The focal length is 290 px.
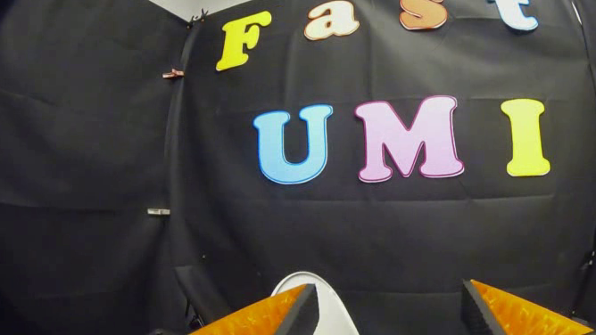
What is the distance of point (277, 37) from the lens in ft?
3.947

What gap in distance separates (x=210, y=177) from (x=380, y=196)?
715 millimetres

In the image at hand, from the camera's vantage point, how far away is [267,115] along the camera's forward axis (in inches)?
44.86

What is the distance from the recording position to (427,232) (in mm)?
824

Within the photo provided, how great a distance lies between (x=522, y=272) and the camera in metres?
0.674

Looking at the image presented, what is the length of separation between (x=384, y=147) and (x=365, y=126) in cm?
10.9

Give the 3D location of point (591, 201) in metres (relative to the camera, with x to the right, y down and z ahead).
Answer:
(0.957, 0.140, 0.599)

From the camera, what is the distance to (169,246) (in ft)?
3.892

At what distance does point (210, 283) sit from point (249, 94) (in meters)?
0.934

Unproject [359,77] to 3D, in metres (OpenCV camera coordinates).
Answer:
(0.207, -0.382, 1.009)

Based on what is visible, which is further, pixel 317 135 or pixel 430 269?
pixel 317 135

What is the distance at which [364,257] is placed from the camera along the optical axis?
89.4cm

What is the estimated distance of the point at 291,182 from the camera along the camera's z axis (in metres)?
1.051

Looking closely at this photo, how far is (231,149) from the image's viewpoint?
1189 mm

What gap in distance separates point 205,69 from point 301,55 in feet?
1.760

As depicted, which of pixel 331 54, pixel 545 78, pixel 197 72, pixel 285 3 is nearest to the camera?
pixel 545 78

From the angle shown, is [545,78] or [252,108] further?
[252,108]

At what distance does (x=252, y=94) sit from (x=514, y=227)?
1142 millimetres

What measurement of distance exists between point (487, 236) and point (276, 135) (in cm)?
84.7

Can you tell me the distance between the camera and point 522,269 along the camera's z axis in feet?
2.215

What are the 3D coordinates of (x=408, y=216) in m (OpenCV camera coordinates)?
(0.340, 0.178, 0.860)

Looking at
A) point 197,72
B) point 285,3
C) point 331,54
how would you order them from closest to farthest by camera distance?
point 331,54 → point 285,3 → point 197,72

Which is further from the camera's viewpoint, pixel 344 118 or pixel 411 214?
pixel 344 118
